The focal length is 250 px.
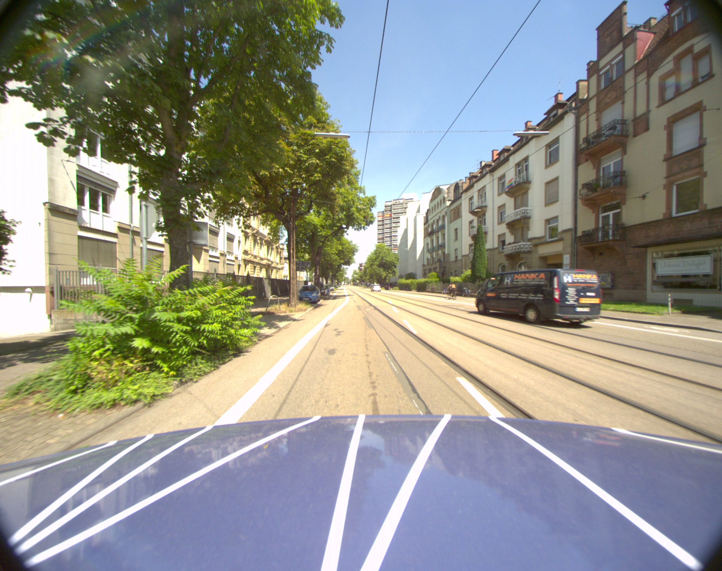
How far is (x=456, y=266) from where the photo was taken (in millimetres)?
43507

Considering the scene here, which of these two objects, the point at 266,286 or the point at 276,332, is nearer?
the point at 276,332

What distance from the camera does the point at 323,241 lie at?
2412 centimetres

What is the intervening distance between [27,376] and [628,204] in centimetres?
2752

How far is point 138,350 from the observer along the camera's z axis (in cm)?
374

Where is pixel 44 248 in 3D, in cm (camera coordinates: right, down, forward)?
(-1398, -176, 1114)

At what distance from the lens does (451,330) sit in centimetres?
755

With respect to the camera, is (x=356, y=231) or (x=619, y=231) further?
(x=356, y=231)

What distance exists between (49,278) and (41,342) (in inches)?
273

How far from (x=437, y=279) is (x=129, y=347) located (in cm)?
3910

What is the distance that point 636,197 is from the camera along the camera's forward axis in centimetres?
1643

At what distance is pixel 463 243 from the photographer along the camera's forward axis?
40.1 m

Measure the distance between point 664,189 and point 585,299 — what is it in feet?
50.0

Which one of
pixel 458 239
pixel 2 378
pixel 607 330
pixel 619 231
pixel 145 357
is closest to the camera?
pixel 145 357

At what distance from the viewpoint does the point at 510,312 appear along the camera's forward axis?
1157 centimetres

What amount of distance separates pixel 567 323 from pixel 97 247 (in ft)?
69.7

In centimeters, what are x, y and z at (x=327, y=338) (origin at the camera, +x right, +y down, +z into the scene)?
(-105, 154, 777)

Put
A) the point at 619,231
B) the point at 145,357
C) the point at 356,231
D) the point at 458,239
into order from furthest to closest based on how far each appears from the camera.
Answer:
the point at 458,239, the point at 356,231, the point at 619,231, the point at 145,357

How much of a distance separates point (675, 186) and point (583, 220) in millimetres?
5477

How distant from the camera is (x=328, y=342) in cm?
723

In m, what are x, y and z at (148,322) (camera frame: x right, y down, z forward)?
(-3.19, 0.52, 3.79)

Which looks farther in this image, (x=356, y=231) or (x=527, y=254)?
(x=356, y=231)

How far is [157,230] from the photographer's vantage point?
17909 millimetres
